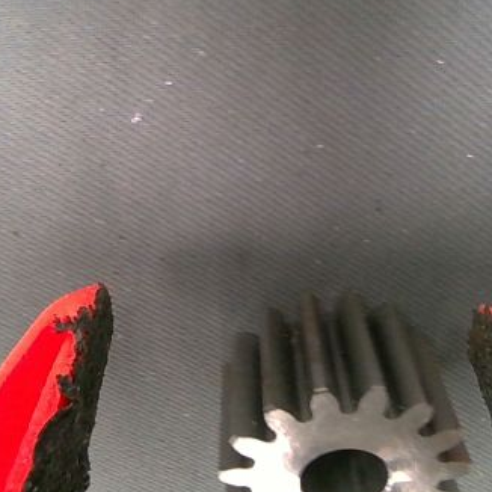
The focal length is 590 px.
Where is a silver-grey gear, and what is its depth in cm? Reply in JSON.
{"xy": [343, 436], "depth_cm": 9.0}
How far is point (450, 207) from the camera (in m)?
0.103
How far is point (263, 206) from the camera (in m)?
0.102
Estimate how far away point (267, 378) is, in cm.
9.5
